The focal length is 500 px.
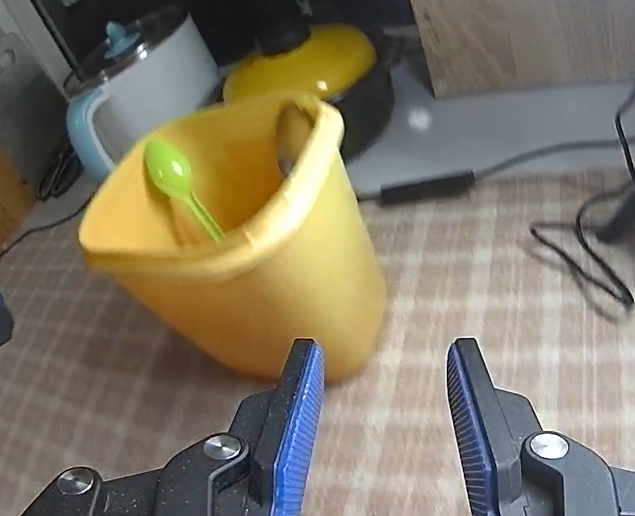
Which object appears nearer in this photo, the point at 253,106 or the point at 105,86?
the point at 253,106

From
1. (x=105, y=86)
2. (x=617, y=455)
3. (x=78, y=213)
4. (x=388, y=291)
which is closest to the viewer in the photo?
(x=617, y=455)

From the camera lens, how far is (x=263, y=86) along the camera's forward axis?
397mm

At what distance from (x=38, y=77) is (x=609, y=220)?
806mm

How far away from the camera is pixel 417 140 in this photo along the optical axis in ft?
1.394

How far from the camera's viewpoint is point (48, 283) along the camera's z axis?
51.4cm

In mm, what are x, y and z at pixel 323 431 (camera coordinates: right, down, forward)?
(2, 102, 282)

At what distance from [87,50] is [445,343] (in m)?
0.723

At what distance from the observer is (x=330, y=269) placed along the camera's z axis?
0.240 m

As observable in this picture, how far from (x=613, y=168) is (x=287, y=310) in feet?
0.849

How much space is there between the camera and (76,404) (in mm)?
375

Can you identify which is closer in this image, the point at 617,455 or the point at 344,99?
the point at 617,455

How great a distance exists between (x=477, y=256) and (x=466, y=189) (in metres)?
0.066

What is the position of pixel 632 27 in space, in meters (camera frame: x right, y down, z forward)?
(0.266, -0.198, 0.330)

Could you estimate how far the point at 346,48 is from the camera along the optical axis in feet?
1.302

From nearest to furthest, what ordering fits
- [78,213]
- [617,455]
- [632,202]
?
[617,455] < [632,202] < [78,213]

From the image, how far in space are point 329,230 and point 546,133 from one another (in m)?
0.243

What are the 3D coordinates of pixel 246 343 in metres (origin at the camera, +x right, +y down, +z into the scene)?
(-0.040, 0.047, 0.274)

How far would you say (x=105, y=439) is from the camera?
1.116 ft

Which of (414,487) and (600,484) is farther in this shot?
(414,487)

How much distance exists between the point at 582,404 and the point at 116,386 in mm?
333

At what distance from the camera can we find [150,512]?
71 millimetres

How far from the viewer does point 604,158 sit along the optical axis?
325 mm
